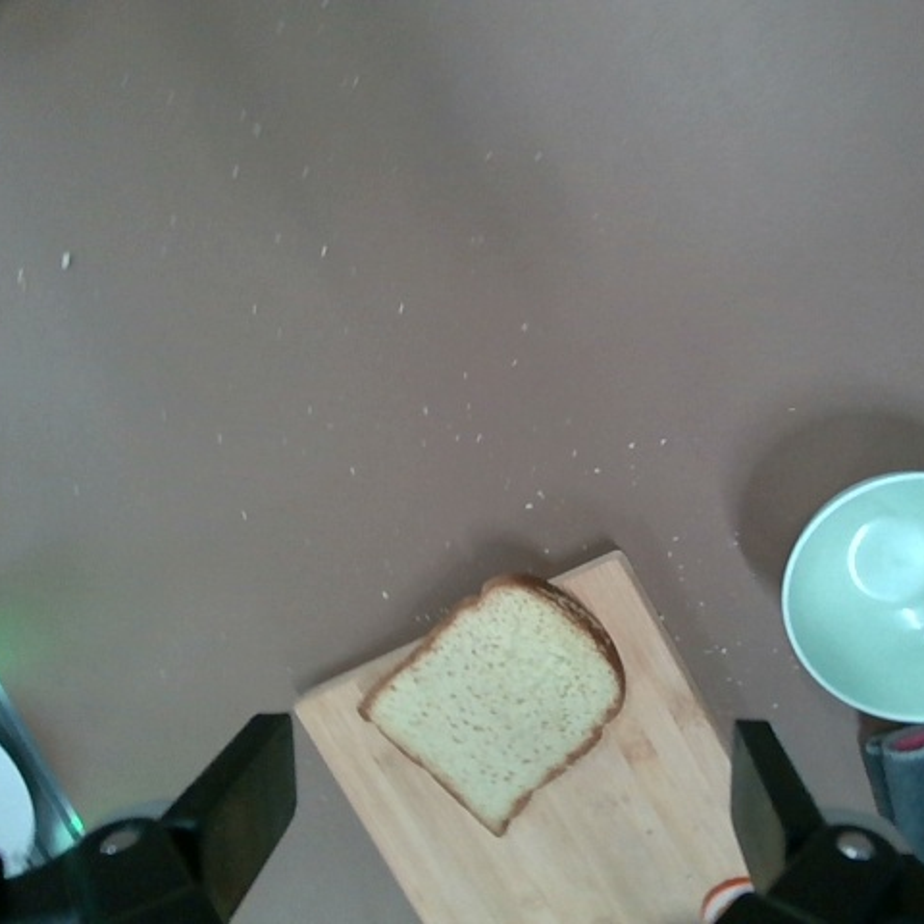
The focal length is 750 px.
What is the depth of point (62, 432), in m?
0.481
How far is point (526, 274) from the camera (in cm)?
39.4
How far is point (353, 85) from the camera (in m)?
0.393
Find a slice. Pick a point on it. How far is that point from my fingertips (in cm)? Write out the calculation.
Where the fingertips would meet: pixel (519, 736), depth: about 16.4 cm
Slice: pixel (511, 692), depth: about 41.3 cm
Forward = object depth - fingertip depth = 41.3 - 16.4 = 24.9 cm
Right of the fingertips: about -2.1 cm
Down from the fingertips: about 6.6 cm
Straight-line distance = sqrt(forward^2 + right^2 + down^2) = sqrt(24.9^2 + (-2.1)^2 + 6.6^2) = 25.8 cm
